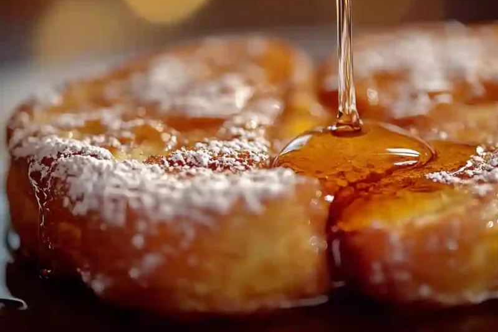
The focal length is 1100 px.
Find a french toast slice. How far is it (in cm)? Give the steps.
Pixel: (176, 182)
Endpoints: (9, 172), (318, 190)
Size in pixels = √((318 - 9)² + (190 - 172)²) = 310 px
Actual size ≈ 7.5 cm
Distance = focal length · actual size / size in pixels = 1100 · 7.5 / 310 = 26.6 cm
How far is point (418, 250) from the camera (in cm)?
25.1
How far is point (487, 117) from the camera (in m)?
0.308
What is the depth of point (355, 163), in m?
0.273
